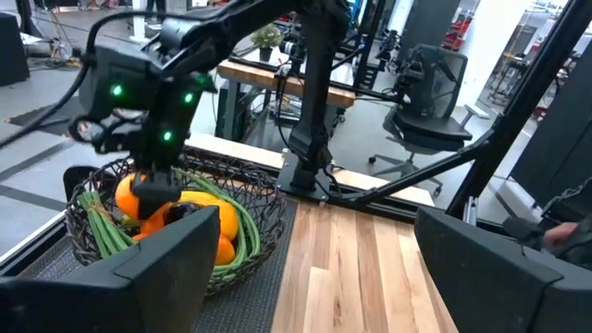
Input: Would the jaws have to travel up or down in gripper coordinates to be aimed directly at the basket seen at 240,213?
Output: Down
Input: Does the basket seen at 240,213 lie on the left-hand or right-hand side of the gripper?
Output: Left
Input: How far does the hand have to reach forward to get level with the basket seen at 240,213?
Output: 380 millimetres
